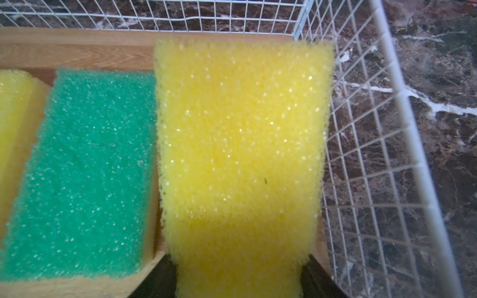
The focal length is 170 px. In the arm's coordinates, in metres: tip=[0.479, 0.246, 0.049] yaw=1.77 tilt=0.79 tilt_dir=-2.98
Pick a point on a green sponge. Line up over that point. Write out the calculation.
Green sponge: pixel (77, 226)
Going straight down, the gripper lands at: (234, 250)
Gap right in the image ≈ -0.084 m
Gap up in the image ≈ 0.012 m
Image right, in the arm's axes = (cos(yaw), sin(yaw)) = (cos(1.77), sin(1.77)) = (-0.198, 0.980)
Image up, in the arm's axes = (-sin(yaw), cos(yaw)) = (-0.980, -0.198)
Move = gap right * image right + gap up * image up = -0.084 * (-0.198, 0.980) + 0.012 * (-0.980, -0.198) = (0.005, -0.085) m
Target = tip + move = (0.479, 0.246) + (0.005, -0.085) = (0.484, 0.161) m
Length of the move = sqrt(0.005^2 + (-0.085)^2) = 0.085 m
Lined up before the move (within 0.02 m)? 0.085 >= 0.02, so no
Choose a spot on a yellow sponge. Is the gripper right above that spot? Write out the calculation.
Yellow sponge: pixel (242, 96)
Going straight down, the gripper lands at: (234, 250)
Gap right in the image ≈ 0.001 m
Gap up in the image ≈ 0.055 m
Image right, in the arm's axes = (cos(yaw), sin(yaw)) = (cos(1.77), sin(1.77)) = (-0.198, 0.980)
Image up, in the arm's axes = (-sin(yaw), cos(yaw)) = (-0.980, -0.198)
Move = gap right * image right + gap up * image up = 0.001 * (-0.198, 0.980) + 0.055 * (-0.980, -0.198) = (-0.054, -0.010) m
Target = tip + move = (0.479, 0.246) + (-0.054, -0.010) = (0.425, 0.236) m
Length of the move = sqrt((-0.054)^2 + (-0.010)^2) = 0.055 m
Lined up (within 0.02 m)? 0.055 >= 0.02, so no
